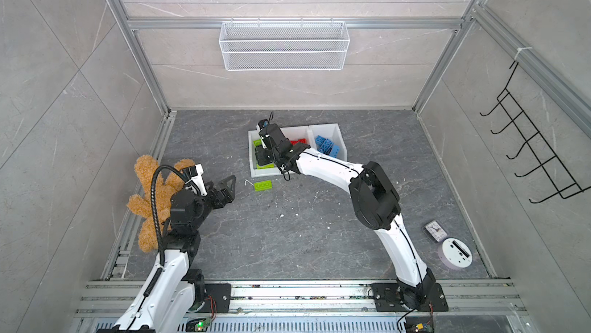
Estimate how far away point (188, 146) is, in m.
1.105
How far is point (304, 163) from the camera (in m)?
0.691
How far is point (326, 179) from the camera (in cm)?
65.9
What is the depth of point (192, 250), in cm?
61.7
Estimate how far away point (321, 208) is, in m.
0.932
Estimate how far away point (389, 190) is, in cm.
59.3
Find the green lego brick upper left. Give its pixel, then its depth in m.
(267, 185), 0.978 m
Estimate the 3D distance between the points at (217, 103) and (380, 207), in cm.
90.4
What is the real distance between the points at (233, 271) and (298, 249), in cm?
21.0
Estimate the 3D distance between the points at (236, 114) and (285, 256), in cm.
64.6
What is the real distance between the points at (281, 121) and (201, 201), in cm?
57.7
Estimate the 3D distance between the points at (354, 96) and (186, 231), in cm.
91.3
